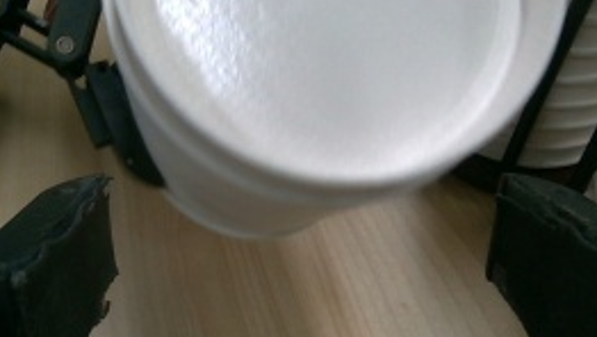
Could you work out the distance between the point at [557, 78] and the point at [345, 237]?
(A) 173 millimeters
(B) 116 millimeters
(B) 116 millimeters
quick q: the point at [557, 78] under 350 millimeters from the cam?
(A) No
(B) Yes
(B) Yes
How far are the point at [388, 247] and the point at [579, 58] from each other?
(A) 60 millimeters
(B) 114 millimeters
(B) 114 millimeters
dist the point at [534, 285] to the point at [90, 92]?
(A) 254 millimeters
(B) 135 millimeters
(B) 135 millimeters
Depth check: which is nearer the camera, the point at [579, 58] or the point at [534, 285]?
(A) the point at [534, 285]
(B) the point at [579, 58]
(A) the point at [534, 285]
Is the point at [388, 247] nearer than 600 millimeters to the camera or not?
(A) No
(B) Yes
(B) Yes
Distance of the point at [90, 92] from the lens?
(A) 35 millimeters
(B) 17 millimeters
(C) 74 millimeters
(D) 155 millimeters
(D) 155 millimeters
